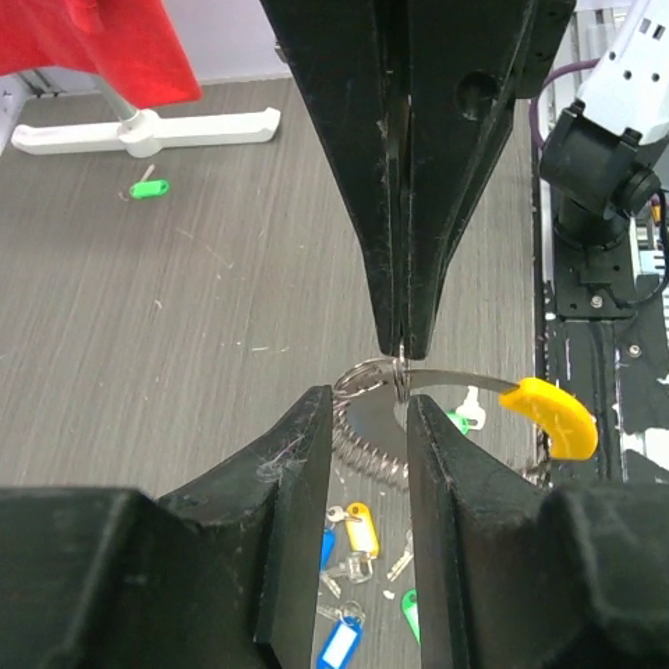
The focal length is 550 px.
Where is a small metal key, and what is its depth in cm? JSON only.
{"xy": [354, 567], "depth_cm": 44.4}
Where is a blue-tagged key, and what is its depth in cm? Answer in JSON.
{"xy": [344, 637], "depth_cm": 42.2}
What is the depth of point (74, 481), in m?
0.522
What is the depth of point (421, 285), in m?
0.137
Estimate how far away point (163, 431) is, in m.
0.528
